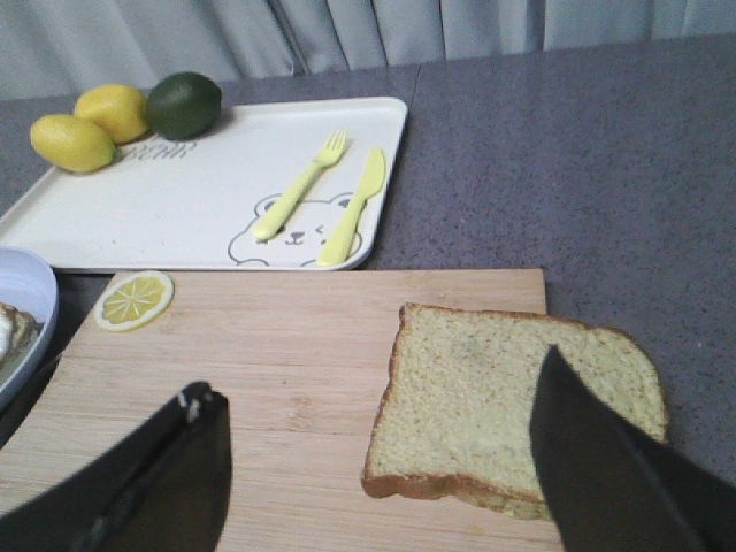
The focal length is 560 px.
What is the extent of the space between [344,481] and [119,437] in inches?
5.66

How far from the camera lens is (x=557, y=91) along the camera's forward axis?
576 millimetres

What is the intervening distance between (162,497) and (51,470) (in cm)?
30.3

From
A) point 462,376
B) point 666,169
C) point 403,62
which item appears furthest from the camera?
point 403,62

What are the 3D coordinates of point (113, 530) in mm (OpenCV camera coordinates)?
(-31, 34, 71)

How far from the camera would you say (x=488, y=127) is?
549 mm

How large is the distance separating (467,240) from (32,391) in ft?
1.076

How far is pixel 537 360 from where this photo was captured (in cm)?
31.4

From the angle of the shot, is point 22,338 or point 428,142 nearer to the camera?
point 22,338

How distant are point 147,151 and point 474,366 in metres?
0.466

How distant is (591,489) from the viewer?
8.9cm

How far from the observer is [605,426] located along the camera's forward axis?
89mm

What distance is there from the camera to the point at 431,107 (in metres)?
0.596

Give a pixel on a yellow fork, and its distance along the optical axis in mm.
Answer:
(301, 188), 509 mm

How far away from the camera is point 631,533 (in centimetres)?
7.7

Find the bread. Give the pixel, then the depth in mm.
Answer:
(505, 403), 299 mm

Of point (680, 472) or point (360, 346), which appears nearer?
point (680, 472)

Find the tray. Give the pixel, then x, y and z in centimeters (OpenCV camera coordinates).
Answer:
[197,206], at (-15.6, -5.3, 53.0)

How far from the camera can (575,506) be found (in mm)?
96

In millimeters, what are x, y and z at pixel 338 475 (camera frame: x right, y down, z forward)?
(-14, 114, 304)
